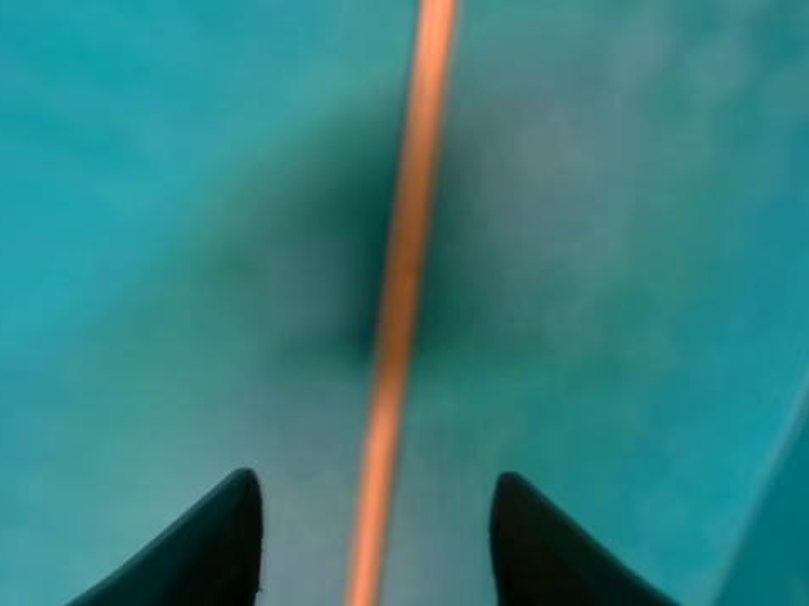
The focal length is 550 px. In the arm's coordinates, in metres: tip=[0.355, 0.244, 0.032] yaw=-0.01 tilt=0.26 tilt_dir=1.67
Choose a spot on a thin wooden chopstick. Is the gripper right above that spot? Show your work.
Thin wooden chopstick: at (396, 303)
Going straight down, the gripper lands at: (378, 427)
Gap right in the image ≈ 0.004 m
Gap up in the image ≈ 0.029 m
Image right, in the arm's axes = (cos(yaw), sin(yaw)) = (cos(-0.01), sin(-0.01)) = (1.000, -0.010)
Image up, in the arm's axes = (-sin(yaw), cos(yaw)) = (0.010, 1.000)
Move = gap right × image right + gap up × image up = 0.004 × (1.000, -0.010) + 0.029 × (0.010, 1.000) = (0.004, 0.029) m
Goal = tip + move = (0.355, 0.244) + (0.004, 0.029) = (0.359, 0.273) m
Distance to move = √(0.004² + 0.029²) = 0.029 m
Lined up (within 0.02 m)? 0.029 ≥ 0.02, so no
